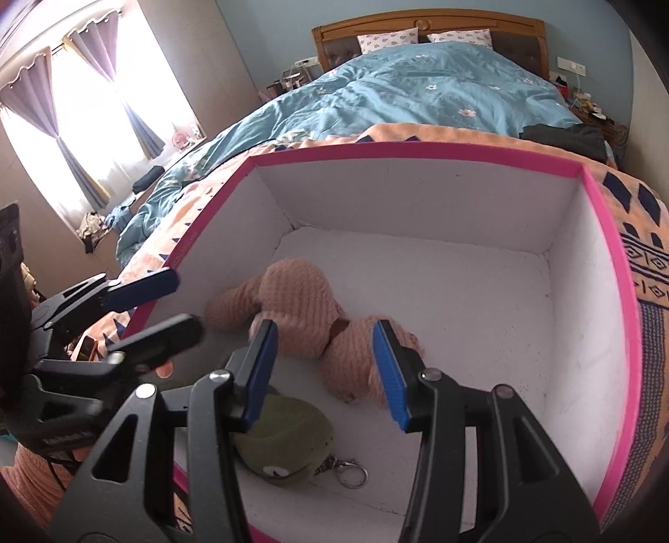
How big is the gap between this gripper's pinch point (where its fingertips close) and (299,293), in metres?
0.041

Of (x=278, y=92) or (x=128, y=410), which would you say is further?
(x=278, y=92)

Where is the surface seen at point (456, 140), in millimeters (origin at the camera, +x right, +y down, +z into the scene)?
(185, -170, 296)

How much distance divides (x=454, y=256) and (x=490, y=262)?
0.113 feet

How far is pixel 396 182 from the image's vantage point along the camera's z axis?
18.9 centimetres

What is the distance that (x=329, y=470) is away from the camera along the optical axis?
138 mm

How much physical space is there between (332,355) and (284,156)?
0.553 ft

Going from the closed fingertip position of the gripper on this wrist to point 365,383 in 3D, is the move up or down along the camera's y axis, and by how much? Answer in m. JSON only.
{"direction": "down", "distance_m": 0.035}

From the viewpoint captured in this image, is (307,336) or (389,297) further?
(389,297)

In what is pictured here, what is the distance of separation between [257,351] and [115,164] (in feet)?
8.358

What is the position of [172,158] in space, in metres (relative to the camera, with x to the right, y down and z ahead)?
(-1.402, -0.955, 1.934)

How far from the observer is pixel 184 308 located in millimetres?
189

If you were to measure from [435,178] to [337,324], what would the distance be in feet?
0.413

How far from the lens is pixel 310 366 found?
7.59 inches

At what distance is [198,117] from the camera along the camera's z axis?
1.853m

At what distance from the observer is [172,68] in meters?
1.437

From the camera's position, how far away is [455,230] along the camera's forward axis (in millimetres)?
202

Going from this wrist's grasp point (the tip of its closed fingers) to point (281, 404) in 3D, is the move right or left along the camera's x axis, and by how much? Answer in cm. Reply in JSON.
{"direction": "left", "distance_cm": 2.7}

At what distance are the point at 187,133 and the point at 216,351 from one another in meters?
2.560

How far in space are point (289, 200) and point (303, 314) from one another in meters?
0.142

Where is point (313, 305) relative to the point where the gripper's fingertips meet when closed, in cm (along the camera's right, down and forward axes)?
(-0.8, -0.9, 3.3)

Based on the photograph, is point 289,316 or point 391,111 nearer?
point 289,316

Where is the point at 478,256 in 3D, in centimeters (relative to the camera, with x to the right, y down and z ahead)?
(13.7, -0.5, 19.9)

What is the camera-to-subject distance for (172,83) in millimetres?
1558

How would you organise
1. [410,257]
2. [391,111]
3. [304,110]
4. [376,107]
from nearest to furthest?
[410,257], [391,111], [376,107], [304,110]

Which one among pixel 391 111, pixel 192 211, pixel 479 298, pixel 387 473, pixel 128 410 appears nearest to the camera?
pixel 128 410

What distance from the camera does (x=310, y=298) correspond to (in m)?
0.163
